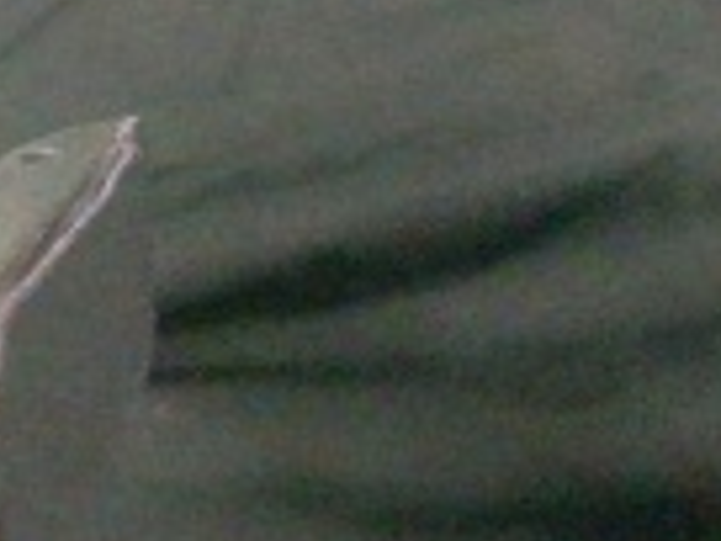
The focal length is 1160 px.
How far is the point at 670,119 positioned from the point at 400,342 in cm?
5.2

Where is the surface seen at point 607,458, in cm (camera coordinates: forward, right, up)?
(13.6, 2.9, -2.2)

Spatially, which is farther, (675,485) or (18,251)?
(675,485)

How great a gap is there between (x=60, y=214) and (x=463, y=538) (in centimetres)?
7.0

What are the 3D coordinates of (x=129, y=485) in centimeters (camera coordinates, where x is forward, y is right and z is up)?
(15.2, -2.9, -2.7)

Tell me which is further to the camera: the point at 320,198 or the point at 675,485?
the point at 320,198

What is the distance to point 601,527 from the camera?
0.133m

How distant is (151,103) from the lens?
187 mm

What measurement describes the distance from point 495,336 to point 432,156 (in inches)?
1.28

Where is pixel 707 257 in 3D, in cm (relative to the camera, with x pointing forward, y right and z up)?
(15.6, 4.7, 0.2)

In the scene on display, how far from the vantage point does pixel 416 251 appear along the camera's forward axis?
0.164m

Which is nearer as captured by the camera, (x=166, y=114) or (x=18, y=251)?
(x=18, y=251)

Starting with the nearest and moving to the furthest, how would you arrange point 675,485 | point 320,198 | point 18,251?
point 18,251
point 675,485
point 320,198

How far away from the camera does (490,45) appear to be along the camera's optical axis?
183 millimetres

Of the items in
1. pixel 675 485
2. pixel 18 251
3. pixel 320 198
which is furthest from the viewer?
pixel 320 198

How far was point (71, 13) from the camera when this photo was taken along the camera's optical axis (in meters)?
0.198

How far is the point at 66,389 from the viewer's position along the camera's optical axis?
0.083m

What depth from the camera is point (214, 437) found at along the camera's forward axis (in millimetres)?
153

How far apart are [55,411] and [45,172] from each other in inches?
0.83

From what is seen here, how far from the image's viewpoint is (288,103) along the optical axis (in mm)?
183

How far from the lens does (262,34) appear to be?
0.191 metres

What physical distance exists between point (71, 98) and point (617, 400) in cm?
10.0
